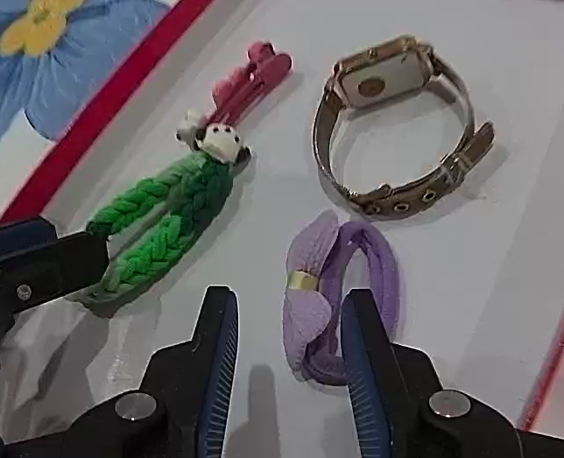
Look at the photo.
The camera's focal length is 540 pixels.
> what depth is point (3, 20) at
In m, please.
0.366 m
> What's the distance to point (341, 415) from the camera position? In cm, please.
14.8 cm
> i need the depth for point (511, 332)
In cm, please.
13.9 cm
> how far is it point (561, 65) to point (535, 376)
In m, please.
0.113 m
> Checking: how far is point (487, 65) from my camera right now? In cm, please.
18.6 cm
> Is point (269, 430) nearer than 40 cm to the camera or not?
Yes
